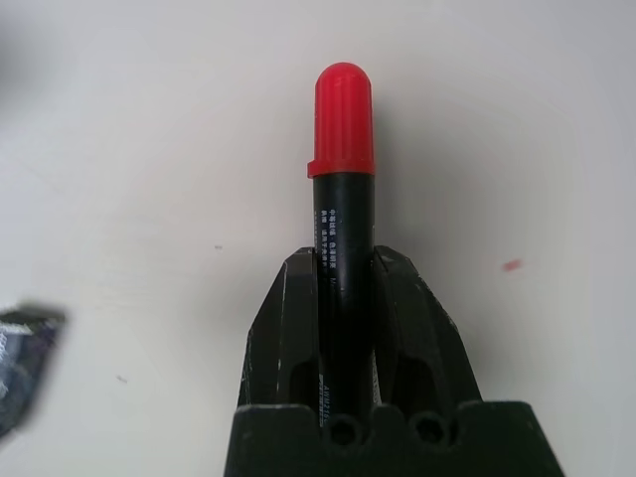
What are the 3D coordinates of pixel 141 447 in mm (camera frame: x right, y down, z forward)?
(-64, 79, 146)

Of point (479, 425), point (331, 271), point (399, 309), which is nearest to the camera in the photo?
point (479, 425)

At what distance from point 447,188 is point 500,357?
7.4 cm

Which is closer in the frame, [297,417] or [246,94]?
[297,417]

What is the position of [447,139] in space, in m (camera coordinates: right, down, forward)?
(0.057, -0.042, 0.165)

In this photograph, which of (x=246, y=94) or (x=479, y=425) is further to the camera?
(x=246, y=94)

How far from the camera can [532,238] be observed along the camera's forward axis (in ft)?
0.544

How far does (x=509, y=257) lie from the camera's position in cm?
16.5

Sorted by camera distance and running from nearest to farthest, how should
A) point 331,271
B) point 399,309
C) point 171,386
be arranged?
point 399,309
point 331,271
point 171,386

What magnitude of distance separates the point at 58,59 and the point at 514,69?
18.5 centimetres

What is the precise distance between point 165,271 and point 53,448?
2.95 inches

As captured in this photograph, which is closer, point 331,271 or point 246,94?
point 331,271

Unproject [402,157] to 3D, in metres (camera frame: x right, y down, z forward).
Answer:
(0.038, -0.034, 0.164)

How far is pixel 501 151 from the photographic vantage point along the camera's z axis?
16.6cm

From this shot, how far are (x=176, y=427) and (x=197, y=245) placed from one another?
0.229 ft

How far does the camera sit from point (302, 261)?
109mm

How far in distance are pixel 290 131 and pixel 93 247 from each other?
0.289 ft

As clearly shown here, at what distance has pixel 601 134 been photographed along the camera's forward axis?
0.561 feet

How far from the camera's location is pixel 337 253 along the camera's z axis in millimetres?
113

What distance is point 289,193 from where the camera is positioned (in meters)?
0.159

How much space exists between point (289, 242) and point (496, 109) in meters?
0.105

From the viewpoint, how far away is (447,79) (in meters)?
0.164

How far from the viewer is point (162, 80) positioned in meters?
0.152
